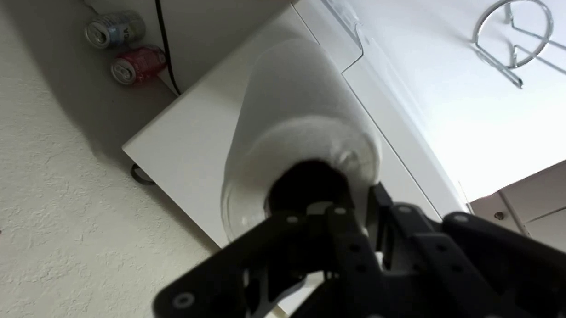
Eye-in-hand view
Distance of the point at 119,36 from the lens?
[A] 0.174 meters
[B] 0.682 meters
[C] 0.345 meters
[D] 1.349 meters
B
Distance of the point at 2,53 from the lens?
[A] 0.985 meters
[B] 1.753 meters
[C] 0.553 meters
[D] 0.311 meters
C
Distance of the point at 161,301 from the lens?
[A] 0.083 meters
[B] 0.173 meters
A
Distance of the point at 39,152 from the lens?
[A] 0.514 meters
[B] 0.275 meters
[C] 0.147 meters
A
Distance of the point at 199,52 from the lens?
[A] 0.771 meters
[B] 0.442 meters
A
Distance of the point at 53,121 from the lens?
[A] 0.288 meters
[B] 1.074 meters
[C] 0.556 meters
C
